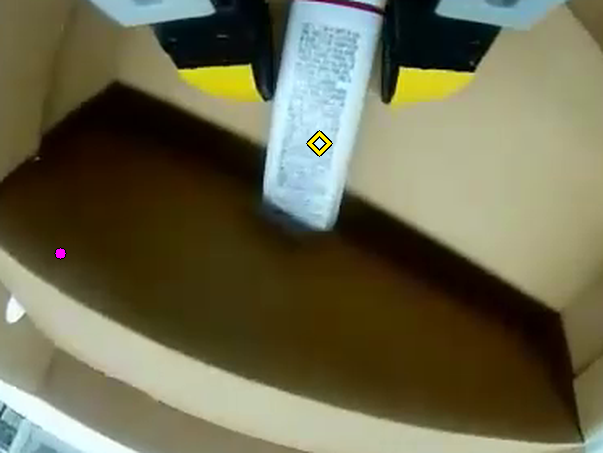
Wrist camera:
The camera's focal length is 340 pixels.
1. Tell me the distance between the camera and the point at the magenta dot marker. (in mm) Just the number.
74
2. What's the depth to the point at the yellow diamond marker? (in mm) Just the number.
100
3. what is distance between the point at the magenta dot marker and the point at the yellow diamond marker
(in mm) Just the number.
81
